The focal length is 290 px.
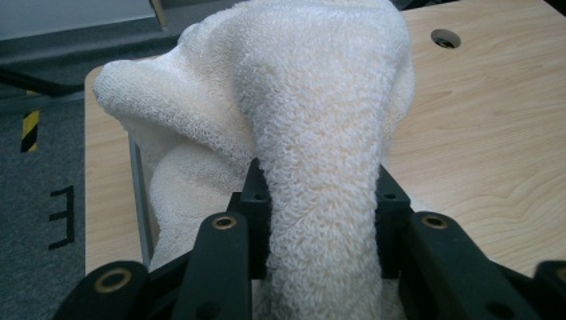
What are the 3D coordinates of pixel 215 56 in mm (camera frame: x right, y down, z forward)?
(-30, -47, 130)

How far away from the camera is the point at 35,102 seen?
1104 millimetres

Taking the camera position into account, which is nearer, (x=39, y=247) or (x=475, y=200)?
(x=475, y=200)

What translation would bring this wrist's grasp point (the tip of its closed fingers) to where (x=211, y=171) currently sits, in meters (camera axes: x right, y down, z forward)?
(-0.043, -0.002, 0.023)

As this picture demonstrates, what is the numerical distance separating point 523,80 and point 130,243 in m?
0.57

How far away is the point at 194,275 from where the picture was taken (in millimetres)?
56

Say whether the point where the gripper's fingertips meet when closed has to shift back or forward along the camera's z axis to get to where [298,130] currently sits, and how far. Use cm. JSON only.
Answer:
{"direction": "back", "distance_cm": 3.0}

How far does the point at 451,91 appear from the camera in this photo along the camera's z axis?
412mm

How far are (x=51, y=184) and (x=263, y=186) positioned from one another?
1.16 meters

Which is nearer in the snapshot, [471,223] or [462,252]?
[462,252]

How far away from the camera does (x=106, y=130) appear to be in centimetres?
35.7

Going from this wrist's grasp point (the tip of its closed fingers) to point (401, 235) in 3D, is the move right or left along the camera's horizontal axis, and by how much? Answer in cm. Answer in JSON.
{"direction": "right", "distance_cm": 2.2}

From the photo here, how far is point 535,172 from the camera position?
0.35 meters

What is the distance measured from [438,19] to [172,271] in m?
0.58

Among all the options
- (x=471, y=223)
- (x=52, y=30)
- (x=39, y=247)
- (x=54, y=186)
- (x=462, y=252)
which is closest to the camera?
(x=462, y=252)

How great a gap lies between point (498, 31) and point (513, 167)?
0.27 m

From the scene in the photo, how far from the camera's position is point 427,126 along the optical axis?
14.93 inches

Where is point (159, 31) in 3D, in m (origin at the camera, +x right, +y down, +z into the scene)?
(-0.573, -0.598, 1.334)

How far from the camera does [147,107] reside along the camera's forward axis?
127 millimetres

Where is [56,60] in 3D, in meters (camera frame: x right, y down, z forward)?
(-0.968, -0.426, 1.227)

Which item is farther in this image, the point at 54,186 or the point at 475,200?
the point at 54,186

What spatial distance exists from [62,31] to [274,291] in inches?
62.25

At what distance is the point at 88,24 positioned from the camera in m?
1.24

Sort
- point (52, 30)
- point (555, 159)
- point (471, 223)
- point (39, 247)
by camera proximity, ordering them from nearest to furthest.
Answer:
point (471, 223)
point (555, 159)
point (39, 247)
point (52, 30)

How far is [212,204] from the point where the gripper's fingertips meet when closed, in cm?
4.8

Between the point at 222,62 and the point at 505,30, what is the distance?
568 mm

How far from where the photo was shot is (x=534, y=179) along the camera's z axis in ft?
1.14
